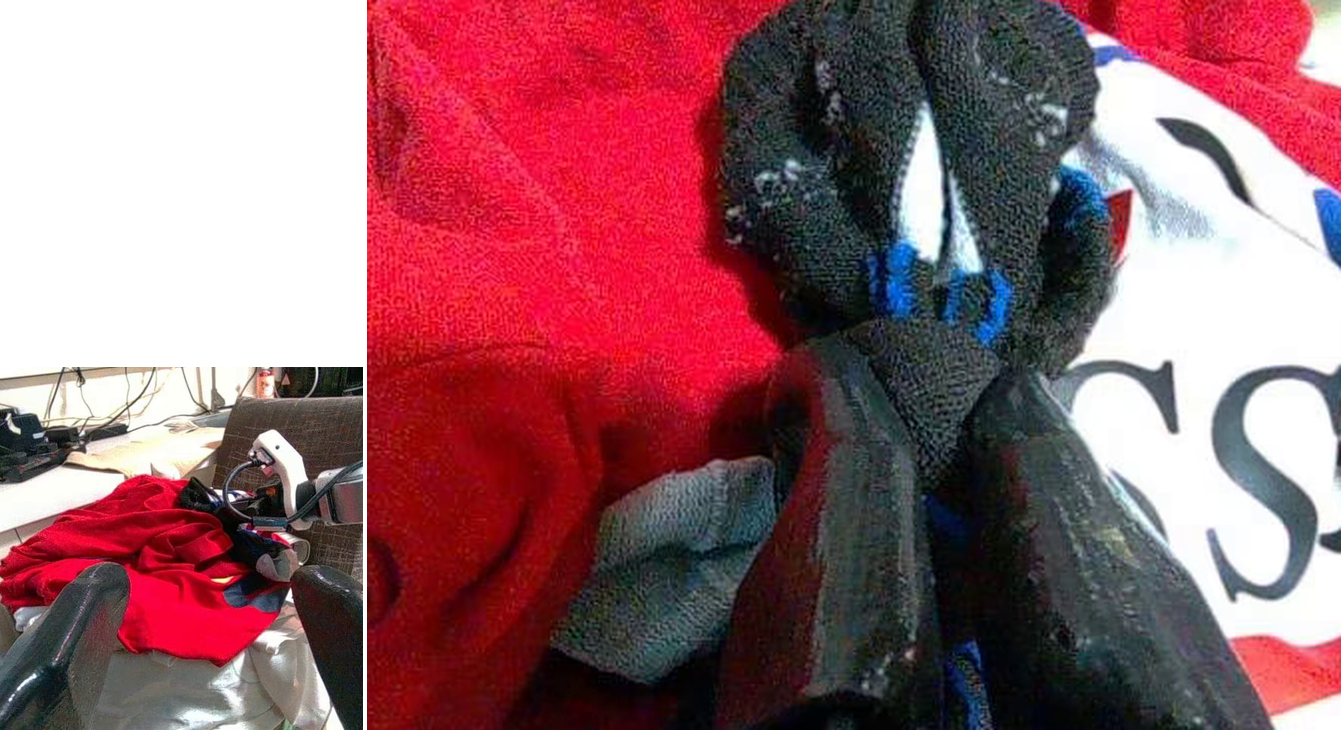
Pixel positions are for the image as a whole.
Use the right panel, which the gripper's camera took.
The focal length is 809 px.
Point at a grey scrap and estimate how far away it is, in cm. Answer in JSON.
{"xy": [662, 575], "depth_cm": 9.9}
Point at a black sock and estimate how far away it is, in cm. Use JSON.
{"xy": [909, 126], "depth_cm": 9.9}
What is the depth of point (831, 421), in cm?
7.5
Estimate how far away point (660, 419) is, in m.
0.103
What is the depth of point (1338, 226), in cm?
11.9
